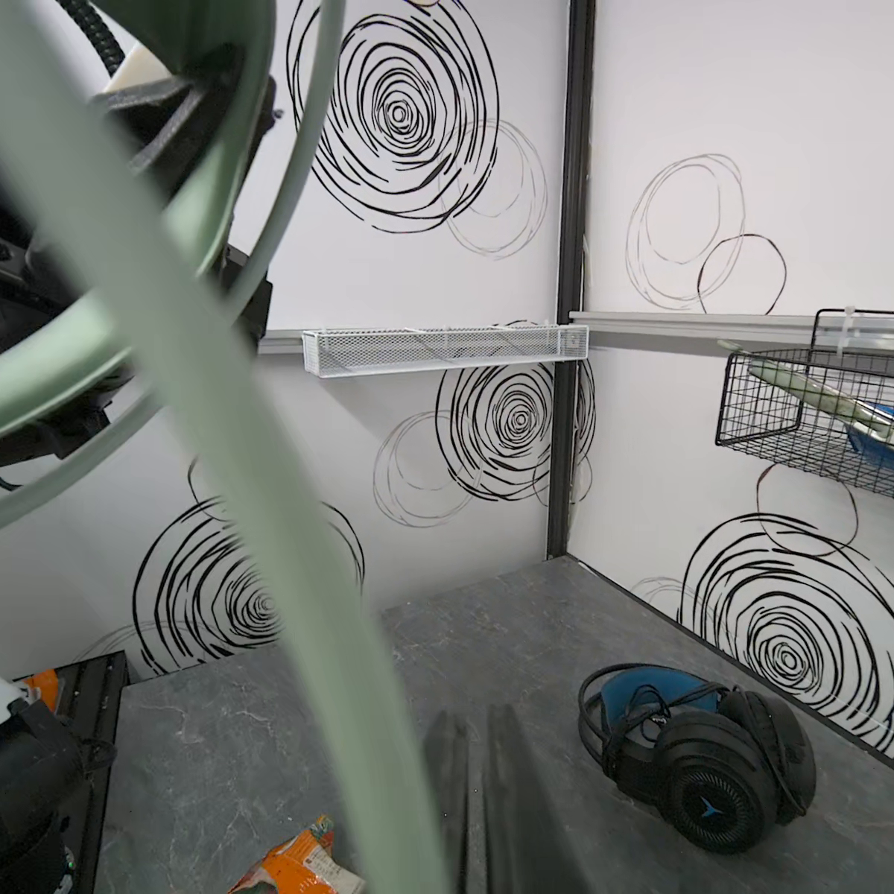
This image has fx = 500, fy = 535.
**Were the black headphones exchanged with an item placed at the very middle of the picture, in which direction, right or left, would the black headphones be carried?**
left

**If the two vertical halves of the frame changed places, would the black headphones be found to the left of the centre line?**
yes

